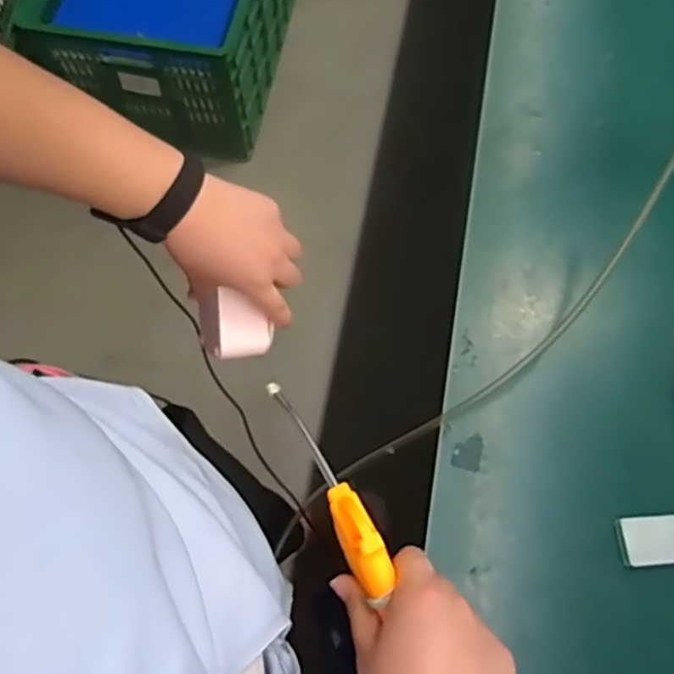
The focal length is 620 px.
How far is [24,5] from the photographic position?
4.048ft

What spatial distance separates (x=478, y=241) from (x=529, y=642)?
0.401 m

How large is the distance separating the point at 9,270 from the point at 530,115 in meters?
1.507

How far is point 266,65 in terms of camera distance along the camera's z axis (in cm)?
150.7

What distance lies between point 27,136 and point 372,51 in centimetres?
149.2

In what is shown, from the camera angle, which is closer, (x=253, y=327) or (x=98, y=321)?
(x=253, y=327)

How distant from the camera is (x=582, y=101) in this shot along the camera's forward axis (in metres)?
0.752

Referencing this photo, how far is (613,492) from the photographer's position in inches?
24.30

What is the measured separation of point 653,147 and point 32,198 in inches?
59.92

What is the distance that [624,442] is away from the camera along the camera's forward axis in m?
0.632

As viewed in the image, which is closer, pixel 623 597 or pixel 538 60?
pixel 623 597

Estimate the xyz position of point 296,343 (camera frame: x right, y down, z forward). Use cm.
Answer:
(-9.1, 0.8, 141.0)

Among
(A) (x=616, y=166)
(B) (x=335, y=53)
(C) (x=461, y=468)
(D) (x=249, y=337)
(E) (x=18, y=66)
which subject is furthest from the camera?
(B) (x=335, y=53)

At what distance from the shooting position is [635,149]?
0.717 meters

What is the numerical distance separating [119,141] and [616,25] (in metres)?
0.694

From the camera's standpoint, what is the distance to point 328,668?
0.914 metres

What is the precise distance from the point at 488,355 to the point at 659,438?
0.183m

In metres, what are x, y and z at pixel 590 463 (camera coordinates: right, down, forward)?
(0.250, 0.121, 0.629)

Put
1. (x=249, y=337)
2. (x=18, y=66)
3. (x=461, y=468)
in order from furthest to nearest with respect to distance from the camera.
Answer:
(x=461, y=468) → (x=249, y=337) → (x=18, y=66)

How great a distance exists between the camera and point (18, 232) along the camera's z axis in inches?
66.21

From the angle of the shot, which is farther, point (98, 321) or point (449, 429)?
point (98, 321)

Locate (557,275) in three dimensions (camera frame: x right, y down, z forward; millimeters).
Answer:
(241, -70, 674)

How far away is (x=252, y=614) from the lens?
1.175ft
